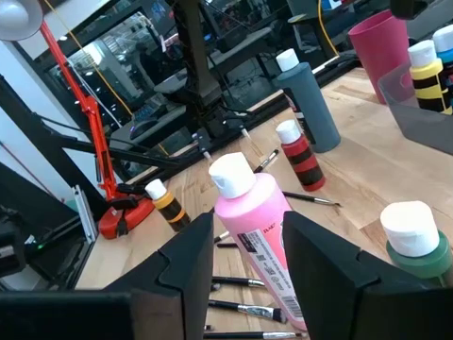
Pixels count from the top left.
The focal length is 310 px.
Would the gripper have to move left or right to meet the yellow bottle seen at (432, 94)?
right

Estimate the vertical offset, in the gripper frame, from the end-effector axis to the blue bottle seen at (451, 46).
up: 6.7 cm

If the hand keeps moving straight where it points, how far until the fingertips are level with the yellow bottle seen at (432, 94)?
30.5 cm

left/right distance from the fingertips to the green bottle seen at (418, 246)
right: 9.7 cm

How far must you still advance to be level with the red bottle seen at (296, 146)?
28.6 cm

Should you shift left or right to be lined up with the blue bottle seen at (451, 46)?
right

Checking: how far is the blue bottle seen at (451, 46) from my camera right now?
36.8 cm

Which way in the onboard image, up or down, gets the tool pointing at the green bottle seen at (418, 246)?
down

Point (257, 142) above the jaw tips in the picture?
yes

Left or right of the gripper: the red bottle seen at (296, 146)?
right

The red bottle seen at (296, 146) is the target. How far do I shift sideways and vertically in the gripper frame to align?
right: 8.4 cm, then down: 5.5 cm

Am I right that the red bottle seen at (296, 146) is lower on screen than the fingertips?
no

